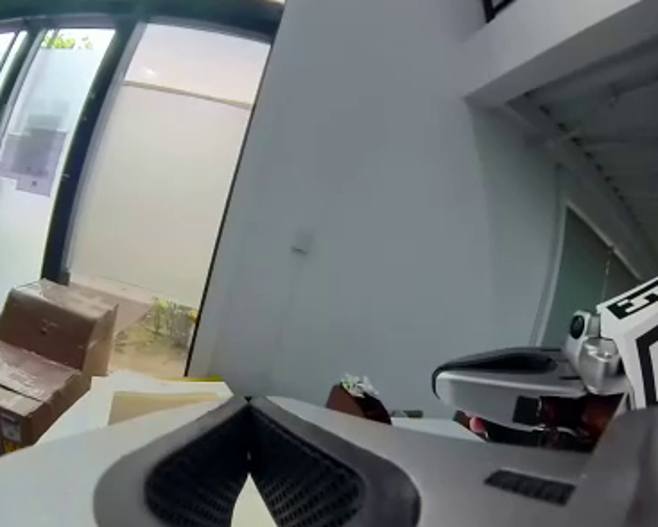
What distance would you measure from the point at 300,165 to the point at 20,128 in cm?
179.6

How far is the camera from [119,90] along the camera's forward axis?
110.9 centimetres

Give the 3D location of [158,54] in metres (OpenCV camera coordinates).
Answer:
(-0.944, -1.321, 1.190)

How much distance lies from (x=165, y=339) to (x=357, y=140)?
4.760 ft

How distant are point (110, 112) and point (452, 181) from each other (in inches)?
78.63

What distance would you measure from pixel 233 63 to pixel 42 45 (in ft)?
4.68

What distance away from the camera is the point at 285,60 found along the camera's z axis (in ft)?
3.81

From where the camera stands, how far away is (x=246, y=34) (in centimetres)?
136.0

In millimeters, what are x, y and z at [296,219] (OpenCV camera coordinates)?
(-141, -199, 1218)

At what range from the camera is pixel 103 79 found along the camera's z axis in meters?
1.03

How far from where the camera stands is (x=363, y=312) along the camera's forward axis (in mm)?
1352

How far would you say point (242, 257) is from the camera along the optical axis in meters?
1.14

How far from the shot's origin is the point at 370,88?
1324 millimetres

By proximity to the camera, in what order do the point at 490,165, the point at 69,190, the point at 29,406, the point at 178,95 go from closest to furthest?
1. the point at 29,406
2. the point at 69,190
3. the point at 178,95
4. the point at 490,165

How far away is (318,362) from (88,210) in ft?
4.87

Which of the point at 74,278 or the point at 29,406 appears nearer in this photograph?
the point at 29,406

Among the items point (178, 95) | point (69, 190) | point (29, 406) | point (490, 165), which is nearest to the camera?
point (29, 406)

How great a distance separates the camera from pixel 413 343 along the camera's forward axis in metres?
1.47

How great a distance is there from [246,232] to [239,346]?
0.53 metres

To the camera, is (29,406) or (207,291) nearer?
(29,406)

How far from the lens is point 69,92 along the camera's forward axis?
3.220 feet

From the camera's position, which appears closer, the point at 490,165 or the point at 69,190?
the point at 69,190

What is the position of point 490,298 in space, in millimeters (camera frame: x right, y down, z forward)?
(1005, 208, 1665)
